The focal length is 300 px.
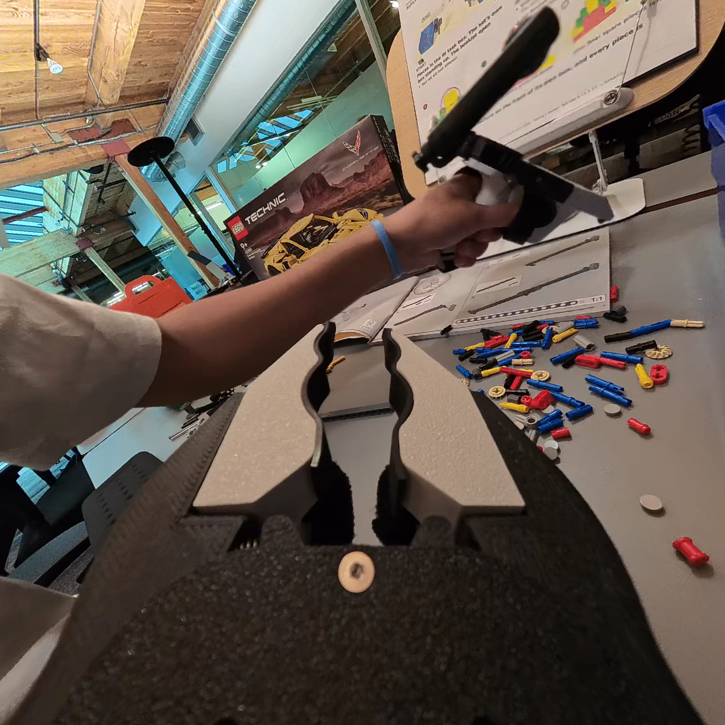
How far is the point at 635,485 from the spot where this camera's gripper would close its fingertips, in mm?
160

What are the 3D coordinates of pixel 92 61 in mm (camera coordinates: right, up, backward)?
(-3070, 3422, -3461)

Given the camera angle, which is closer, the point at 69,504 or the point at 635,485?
the point at 635,485

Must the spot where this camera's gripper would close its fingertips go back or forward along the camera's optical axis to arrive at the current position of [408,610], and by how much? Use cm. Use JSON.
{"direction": "back", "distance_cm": 10.7}

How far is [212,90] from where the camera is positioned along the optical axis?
407.9 centimetres

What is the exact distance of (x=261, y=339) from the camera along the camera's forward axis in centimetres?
32.6

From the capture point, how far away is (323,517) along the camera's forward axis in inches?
8.44

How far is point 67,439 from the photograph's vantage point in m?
0.26

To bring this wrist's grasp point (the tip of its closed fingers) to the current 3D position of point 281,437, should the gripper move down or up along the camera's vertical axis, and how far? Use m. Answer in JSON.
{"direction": "down", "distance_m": 0.034}

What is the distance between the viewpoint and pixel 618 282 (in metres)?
0.29

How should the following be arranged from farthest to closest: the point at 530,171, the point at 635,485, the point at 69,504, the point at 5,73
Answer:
1. the point at 5,73
2. the point at 69,504
3. the point at 530,171
4. the point at 635,485

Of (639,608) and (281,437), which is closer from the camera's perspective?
(639,608)

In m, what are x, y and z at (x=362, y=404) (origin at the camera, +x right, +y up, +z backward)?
(0.000, -0.046, -0.327)

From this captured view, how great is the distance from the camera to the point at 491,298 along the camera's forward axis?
373 millimetres

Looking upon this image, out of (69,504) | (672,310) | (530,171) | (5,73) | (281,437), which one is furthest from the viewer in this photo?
(5,73)

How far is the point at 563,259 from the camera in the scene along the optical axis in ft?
1.20

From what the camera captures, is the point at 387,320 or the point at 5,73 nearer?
the point at 387,320

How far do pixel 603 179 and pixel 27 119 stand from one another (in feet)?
19.43

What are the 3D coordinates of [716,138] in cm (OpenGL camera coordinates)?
(25.7, 16.2, -22.0)

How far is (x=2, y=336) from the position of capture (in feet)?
0.70

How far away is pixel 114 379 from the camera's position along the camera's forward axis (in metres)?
0.27

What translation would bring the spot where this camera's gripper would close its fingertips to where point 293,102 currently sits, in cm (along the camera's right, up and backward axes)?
(-98.2, 367.4, -416.4)

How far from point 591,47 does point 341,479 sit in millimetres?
500

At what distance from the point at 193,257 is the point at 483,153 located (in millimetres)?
3970

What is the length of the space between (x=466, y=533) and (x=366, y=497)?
0.18m

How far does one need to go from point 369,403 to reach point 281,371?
0.743ft

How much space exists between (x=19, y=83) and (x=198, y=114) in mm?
1883
